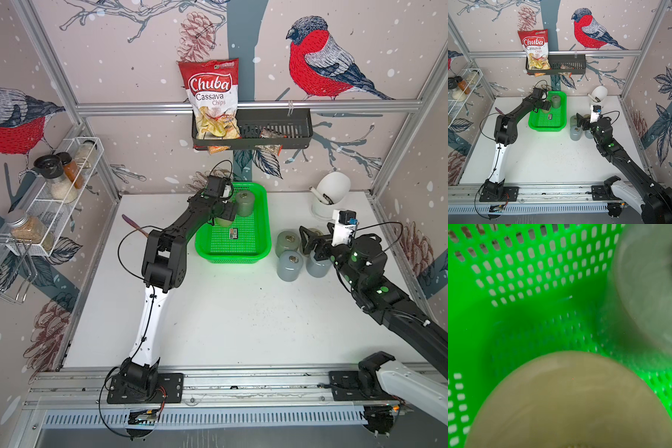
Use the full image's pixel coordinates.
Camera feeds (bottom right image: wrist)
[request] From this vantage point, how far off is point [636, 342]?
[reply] Judging by eye, point [636, 342] is 9.7 cm from the camera.
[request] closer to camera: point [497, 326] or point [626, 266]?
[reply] Of the two, point [497, 326] and point [626, 266], the one nearest the camera is point [626, 266].
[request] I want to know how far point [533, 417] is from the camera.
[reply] The distance between the lens and point [533, 417] is 6.9 cm.
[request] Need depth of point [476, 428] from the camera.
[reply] The range from the camera to point [476, 428] is 7.2 cm.
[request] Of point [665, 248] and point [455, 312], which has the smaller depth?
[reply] Of point [665, 248] and point [455, 312], the camera is closer to point [665, 248].
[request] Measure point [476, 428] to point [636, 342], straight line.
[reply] Taking depth into account, point [476, 428] and point [636, 342] are 7.7 cm apart.
